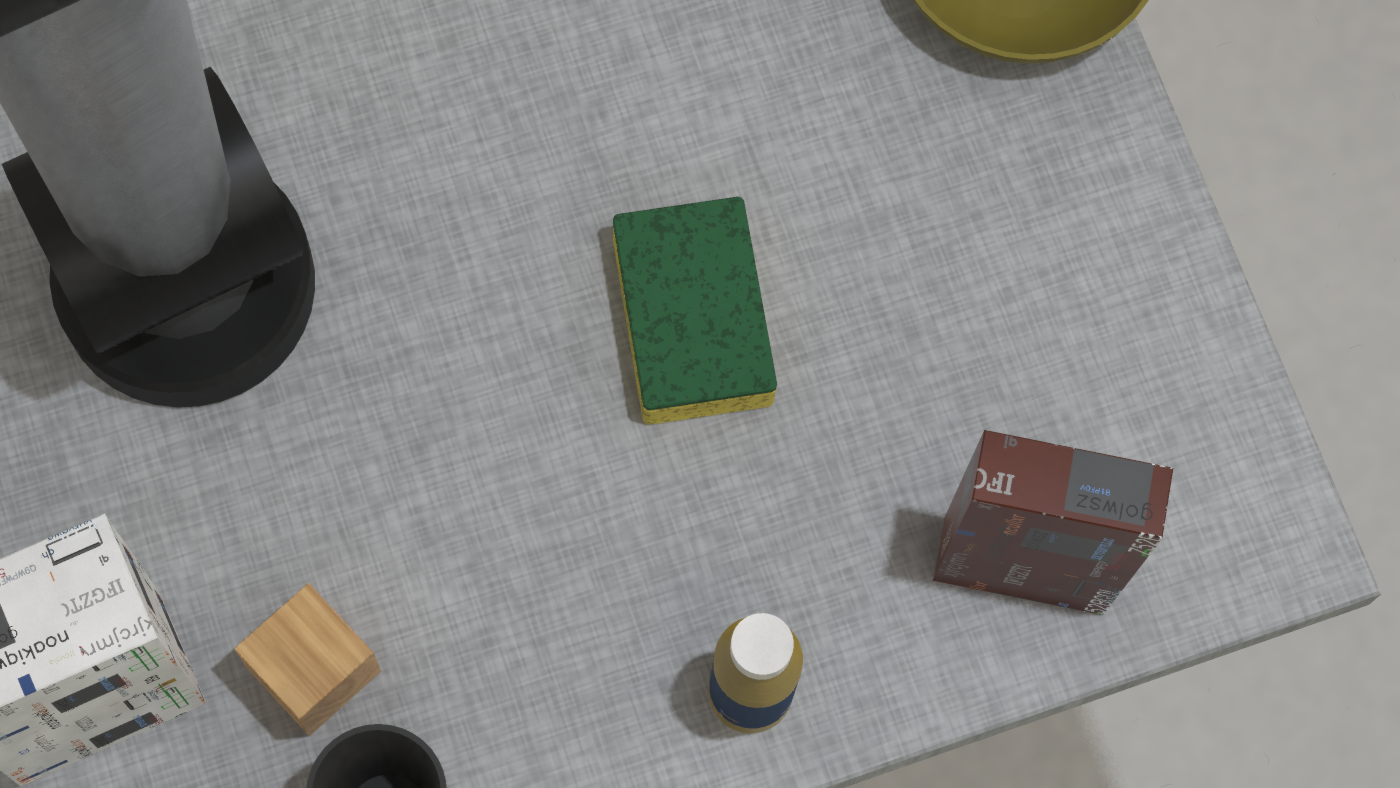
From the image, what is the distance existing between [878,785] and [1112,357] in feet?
2.777

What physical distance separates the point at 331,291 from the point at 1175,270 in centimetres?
46.0

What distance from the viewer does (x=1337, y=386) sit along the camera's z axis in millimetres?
2413

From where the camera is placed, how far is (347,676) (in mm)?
1419

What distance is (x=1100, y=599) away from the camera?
1458mm

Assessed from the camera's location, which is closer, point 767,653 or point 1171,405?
point 767,653

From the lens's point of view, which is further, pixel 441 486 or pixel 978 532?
pixel 441 486

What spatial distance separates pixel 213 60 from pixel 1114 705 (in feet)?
3.517

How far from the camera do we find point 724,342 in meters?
1.491

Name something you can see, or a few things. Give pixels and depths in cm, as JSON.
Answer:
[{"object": "box", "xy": [1051, 522], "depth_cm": 133.9}, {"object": "sponge", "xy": [694, 310], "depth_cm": 149.6}]

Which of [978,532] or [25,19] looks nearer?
[25,19]

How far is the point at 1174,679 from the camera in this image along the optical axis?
2.335m

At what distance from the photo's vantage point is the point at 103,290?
136.6cm

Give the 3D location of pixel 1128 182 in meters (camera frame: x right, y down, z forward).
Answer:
(0.237, -0.117, 1.560)

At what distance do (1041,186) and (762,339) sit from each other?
0.189 metres

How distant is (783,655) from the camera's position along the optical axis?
1353 millimetres

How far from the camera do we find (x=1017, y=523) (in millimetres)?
1352

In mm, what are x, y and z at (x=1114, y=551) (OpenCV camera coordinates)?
(200, 76, 1365)
